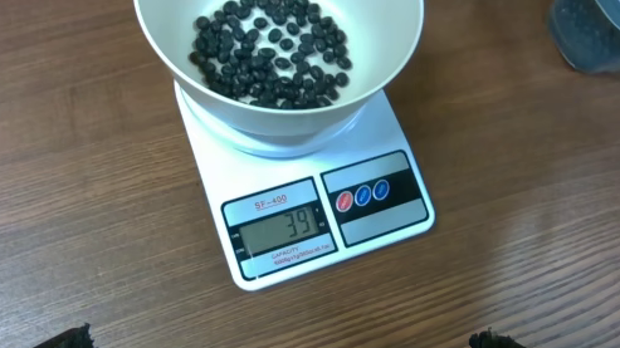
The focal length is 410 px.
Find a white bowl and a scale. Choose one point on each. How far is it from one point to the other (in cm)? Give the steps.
White bowl: pixel (375, 9), depth: about 27.7 cm
Scale: pixel (320, 197), depth: about 28.6 cm
Offset across the image: about 13.4 cm
Depth offset = 28.6 - 27.7 = 0.9 cm
Straight-line distance = sqrt(offset across the image^2 + depth offset^2) = sqrt(13.4^2 + 0.9^2) = 13.4 cm
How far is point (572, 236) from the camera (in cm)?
32.2
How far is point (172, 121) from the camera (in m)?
0.314
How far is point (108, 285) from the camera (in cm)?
27.5
